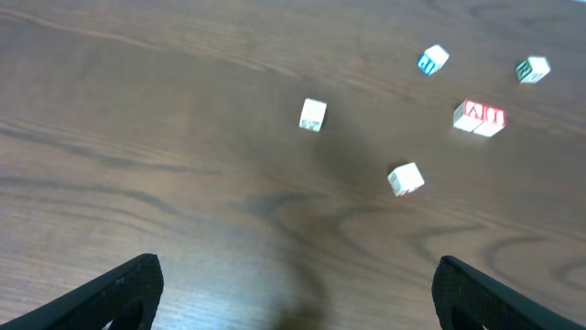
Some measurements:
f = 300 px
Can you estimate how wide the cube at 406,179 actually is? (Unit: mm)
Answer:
Approx. 41 mm.
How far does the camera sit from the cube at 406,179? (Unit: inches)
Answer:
Approx. 15.1 in.
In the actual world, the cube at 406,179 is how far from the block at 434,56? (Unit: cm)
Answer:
Approx. 22.4 cm.
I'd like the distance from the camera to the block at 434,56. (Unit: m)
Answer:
Approx. 0.470 m.
